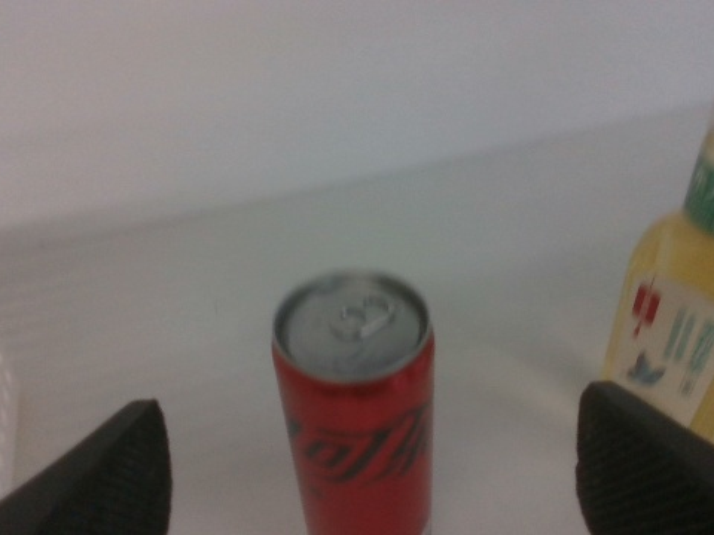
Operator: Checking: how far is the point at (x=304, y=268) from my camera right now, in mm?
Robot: The point at (x=304, y=268) sits about 490 millimetres away.
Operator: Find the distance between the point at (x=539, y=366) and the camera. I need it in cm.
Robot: Its depth is about 40.4 centimetres.
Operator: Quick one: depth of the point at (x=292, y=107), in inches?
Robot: 21.0 inches from the camera.
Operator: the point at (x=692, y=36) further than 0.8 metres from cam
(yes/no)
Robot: no
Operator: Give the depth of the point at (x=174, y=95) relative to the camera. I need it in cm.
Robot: Somewhere near 49.8 centimetres.
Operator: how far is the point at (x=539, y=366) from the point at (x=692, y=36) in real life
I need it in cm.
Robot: approx 39.0 centimetres
